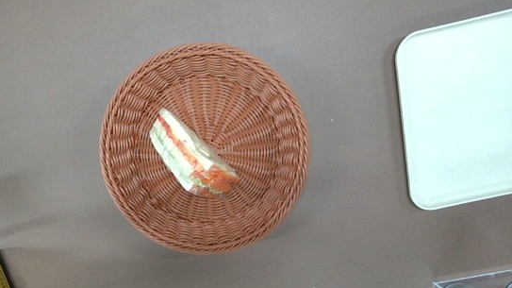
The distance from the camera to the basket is 53.7 cm.
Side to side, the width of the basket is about 29.2 cm.
